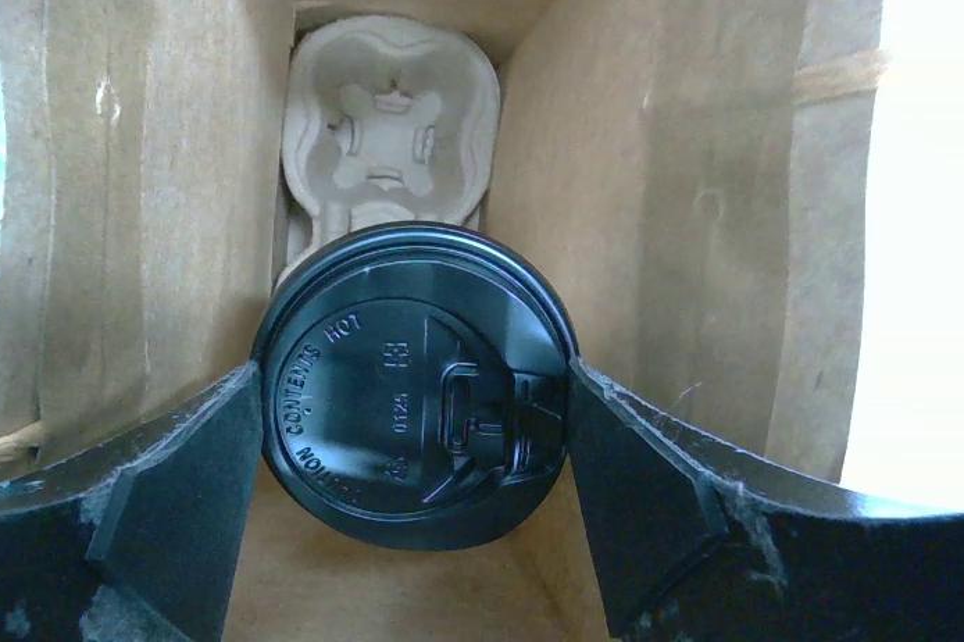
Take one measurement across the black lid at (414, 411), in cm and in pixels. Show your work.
True span ≈ 8.2 cm
Edges: (414, 224), (414, 548)
Apparent span = 548 − 224 = 324 px
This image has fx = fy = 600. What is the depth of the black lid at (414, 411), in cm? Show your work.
Distance from the camera = focal length × true span / apparent span = 600 × 8.2 / 324 = 15.2 cm
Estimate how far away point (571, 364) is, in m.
0.142
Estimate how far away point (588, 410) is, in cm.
12.7
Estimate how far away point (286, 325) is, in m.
0.145
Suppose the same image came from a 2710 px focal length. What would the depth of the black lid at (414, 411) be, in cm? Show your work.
Distance from the camera = focal length × true span / apparent span = 2710 × 8.2 / 324 = 68.6 cm
